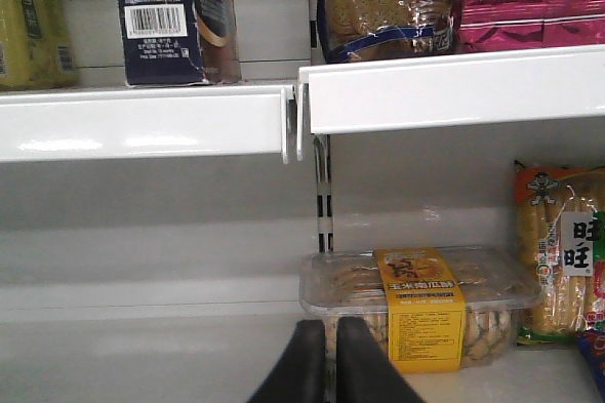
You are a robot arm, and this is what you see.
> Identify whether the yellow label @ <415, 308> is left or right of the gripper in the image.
right
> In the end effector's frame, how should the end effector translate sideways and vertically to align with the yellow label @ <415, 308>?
right: 3.4 inches, then down: 6.6 inches
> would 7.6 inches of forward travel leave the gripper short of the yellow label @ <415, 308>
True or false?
true
